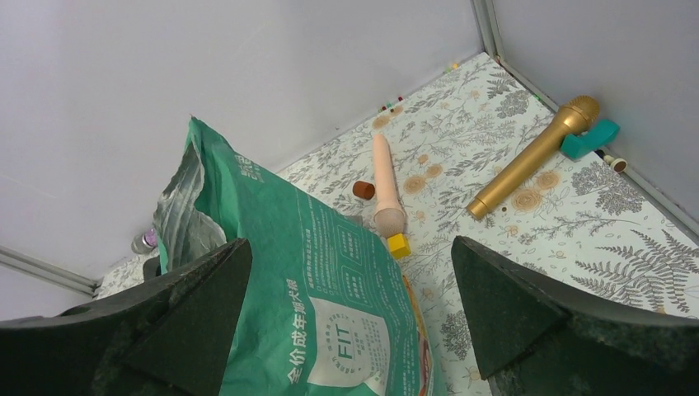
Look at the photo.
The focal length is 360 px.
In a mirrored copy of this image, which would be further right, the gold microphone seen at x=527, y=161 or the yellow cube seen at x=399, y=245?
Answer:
The yellow cube.
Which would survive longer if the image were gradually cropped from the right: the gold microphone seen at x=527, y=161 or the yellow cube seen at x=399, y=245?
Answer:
The yellow cube.
